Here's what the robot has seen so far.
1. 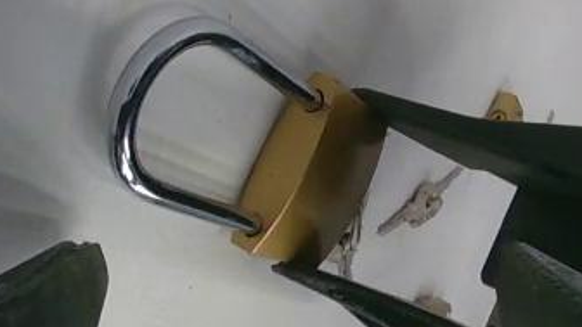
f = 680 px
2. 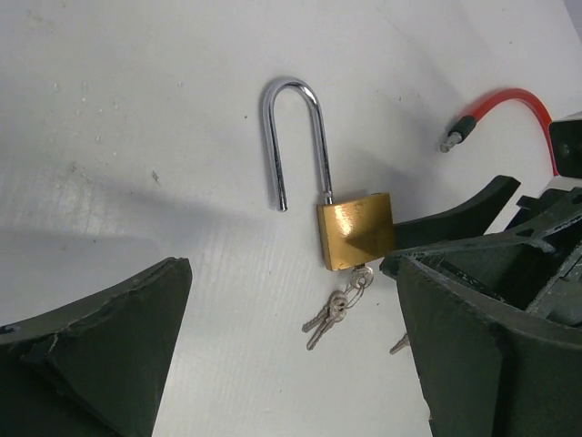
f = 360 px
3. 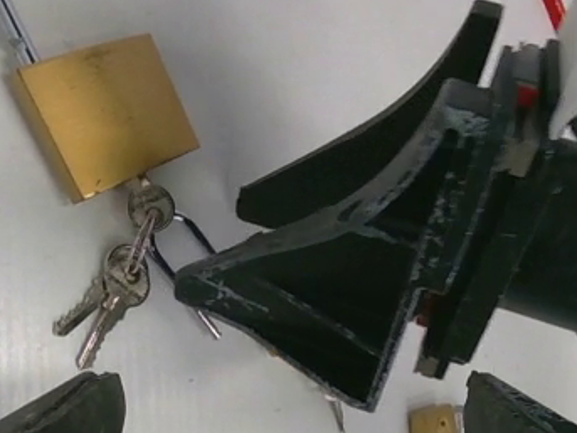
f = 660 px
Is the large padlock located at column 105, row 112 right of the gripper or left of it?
Left.
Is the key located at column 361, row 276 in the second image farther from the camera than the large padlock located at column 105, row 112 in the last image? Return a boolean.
True
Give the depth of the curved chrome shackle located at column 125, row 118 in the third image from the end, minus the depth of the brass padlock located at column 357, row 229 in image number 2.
-4 inches.
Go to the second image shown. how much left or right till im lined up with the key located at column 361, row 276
2 inches to the right.
